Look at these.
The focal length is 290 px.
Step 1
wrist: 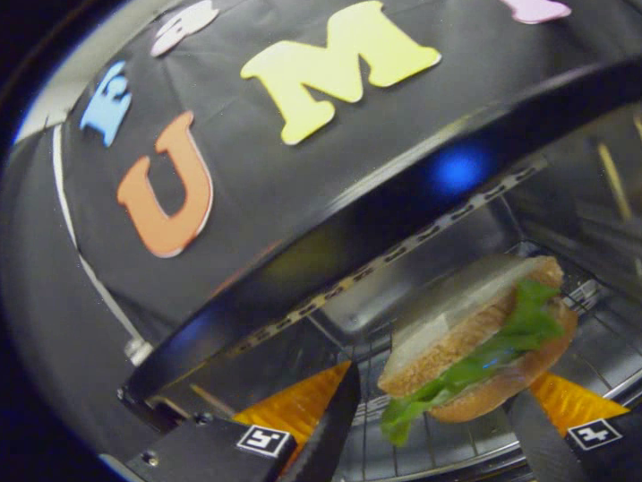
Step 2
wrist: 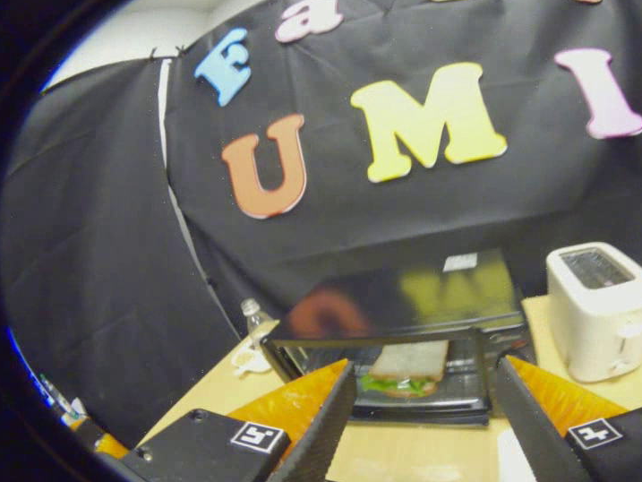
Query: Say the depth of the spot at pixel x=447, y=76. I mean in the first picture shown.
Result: Seen from the camera, the spot at pixel x=447, y=76 lies at a depth of 42.3 cm.
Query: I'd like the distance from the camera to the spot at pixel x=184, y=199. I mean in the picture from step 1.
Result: Relative to the camera, the spot at pixel x=184, y=199 sits at a depth of 57.0 cm.
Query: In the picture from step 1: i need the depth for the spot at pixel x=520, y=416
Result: The spot at pixel x=520, y=416 sits 6.7 cm from the camera.
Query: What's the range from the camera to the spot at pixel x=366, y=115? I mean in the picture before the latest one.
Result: The spot at pixel x=366, y=115 has a depth from the camera of 48.3 cm.
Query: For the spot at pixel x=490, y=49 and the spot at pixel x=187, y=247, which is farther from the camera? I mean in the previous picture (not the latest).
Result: Seen from the camera, of the spot at pixel x=490, y=49 and the spot at pixel x=187, y=247 the further one is the spot at pixel x=187, y=247.
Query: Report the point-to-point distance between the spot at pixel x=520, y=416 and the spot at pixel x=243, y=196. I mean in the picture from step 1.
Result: The straight-line distance between the spot at pixel x=520, y=416 and the spot at pixel x=243, y=196 is 55.3 cm.
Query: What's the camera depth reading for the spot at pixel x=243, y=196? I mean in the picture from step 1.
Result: The spot at pixel x=243, y=196 sits 54.3 cm from the camera.
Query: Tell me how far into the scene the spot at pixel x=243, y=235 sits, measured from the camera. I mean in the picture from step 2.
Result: The estimated depth of the spot at pixel x=243, y=235 from the camera is 84.7 cm.
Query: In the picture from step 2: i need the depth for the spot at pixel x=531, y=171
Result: Looking through the camera, the spot at pixel x=531, y=171 is about 51.4 cm away.
